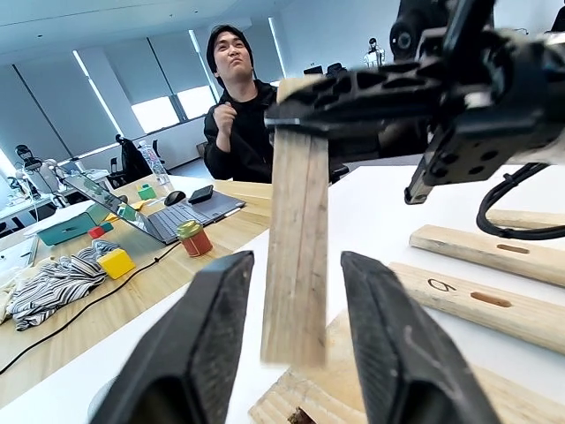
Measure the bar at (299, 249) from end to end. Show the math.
Actual size ≈ 9.9 cm
Endpoints: (292, 364), (307, 135)
Apparent size = sqrt((307 - 292)^2 + (364 - 135)^2) = 229 px
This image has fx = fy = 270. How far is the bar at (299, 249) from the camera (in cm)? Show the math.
Distance from the camera = focal length * actual size / apparent size = 270 * 9.9 / 229 = 11.7 cm
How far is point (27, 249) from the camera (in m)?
0.94
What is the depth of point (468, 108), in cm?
10.9
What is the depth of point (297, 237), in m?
0.12
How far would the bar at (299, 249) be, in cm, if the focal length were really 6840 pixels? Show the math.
Distance from the camera = focal length * actual size / apparent size = 6840 * 9.9 / 229 = 295.7 cm
